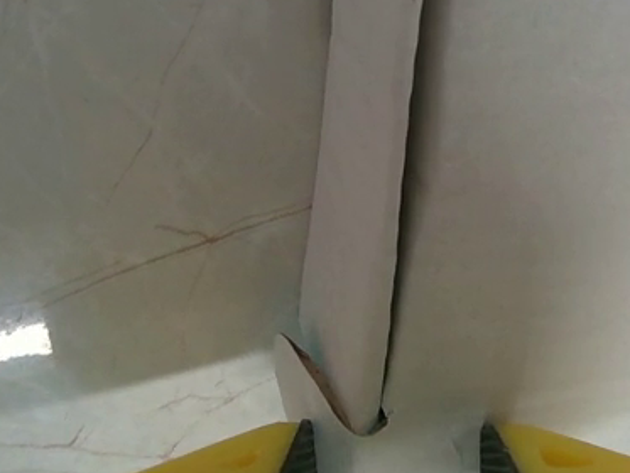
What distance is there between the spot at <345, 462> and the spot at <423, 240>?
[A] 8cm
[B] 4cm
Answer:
[B]
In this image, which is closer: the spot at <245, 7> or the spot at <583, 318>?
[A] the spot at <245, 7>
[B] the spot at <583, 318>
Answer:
[A]
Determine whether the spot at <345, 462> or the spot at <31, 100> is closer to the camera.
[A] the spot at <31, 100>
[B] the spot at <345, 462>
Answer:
[A]
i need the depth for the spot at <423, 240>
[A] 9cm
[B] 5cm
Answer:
[A]
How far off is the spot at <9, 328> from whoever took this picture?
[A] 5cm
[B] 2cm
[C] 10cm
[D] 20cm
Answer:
[C]
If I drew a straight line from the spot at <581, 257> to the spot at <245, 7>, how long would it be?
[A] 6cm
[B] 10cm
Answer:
[A]
